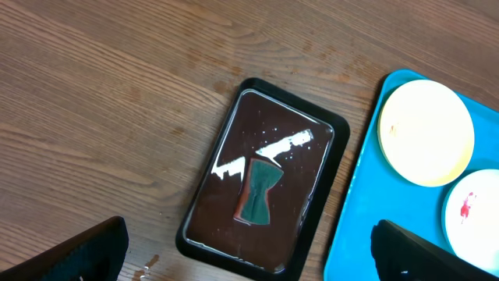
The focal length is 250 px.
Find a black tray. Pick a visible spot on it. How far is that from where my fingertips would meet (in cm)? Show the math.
Where the fingertips would meet: pixel (247, 231), depth ≈ 9.5 cm
Black tray: pixel (198, 252), depth ≈ 37.2 cm
Forward = object depth − fingertip depth = 37.2 − 9.5 = 27.7 cm
Right of the fingertips ≈ -7.6 cm
Down from the fingertips ≈ 13.0 cm
Distance = √(forward² + right² + down²) = √(27.7² + (-7.6)² + 13.0²) = 31.5 cm
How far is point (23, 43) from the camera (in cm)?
36.3
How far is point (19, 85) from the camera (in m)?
0.357
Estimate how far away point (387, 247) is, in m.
0.085
